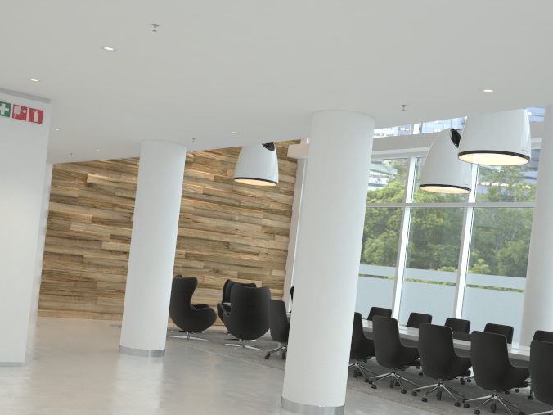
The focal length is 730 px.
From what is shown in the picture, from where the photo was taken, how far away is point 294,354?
24.1 feet

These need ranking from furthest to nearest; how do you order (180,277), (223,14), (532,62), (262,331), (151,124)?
(180,277) > (262,331) > (151,124) > (532,62) > (223,14)

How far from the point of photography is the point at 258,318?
12.4 m

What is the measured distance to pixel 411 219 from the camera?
15.8m

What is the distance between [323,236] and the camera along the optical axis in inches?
290

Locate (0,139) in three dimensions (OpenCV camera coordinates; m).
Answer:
(-3.07, -0.75, 8.11)

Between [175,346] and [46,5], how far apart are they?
754 centimetres

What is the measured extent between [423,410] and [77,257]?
29.6 ft

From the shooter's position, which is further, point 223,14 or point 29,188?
point 29,188

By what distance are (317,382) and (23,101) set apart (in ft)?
14.9

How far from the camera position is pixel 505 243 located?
45.9 feet

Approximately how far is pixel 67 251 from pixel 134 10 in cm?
1047

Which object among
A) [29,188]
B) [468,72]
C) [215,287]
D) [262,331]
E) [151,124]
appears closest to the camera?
[468,72]

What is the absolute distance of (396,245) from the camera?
1603 centimetres

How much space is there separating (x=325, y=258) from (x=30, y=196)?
3.50 m

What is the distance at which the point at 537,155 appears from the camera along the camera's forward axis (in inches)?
542

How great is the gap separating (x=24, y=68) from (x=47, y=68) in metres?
0.27

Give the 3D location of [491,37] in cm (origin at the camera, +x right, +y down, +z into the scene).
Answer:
(142, -112, 496)

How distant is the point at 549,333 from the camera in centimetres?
1056

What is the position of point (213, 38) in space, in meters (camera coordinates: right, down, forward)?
(-0.47, -1.27, 5.61)

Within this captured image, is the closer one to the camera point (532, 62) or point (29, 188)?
point (532, 62)

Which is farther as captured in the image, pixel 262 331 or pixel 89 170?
pixel 89 170

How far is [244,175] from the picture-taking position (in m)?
13.8
